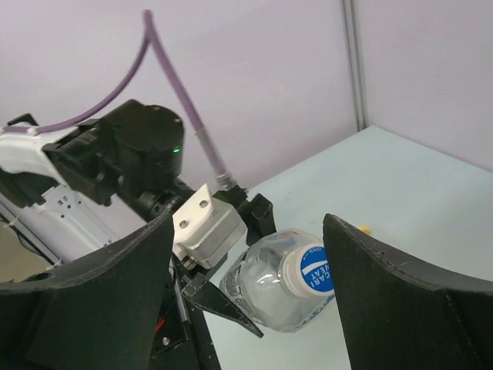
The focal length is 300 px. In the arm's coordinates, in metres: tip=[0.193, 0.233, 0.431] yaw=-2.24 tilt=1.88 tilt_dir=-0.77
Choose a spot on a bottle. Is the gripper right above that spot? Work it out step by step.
Bottle: pixel (278, 281)
Going straight down, the gripper lands at: (281, 309)
Error right in the image ≈ 0.002 m
Error up in the image ≈ 0.008 m
Image right, in the arm's axes = (cos(yaw), sin(yaw)) = (cos(-2.24), sin(-2.24)) = (-0.620, -0.784)
Image up, in the arm's axes = (-sin(yaw), cos(yaw)) = (0.784, -0.620)
Move = error right × image right + error up × image up = 0.002 × (-0.620, -0.784) + 0.008 × (0.784, -0.620) = (0.005, -0.007) m
New position = tip + move = (0.193, 0.233) + (0.005, -0.007) = (0.198, 0.226) m
Length of the move = √(0.005² + (-0.007)²) = 0.009 m
Lined up (within 0.02 m)? 0.009 < 0.02, so yes
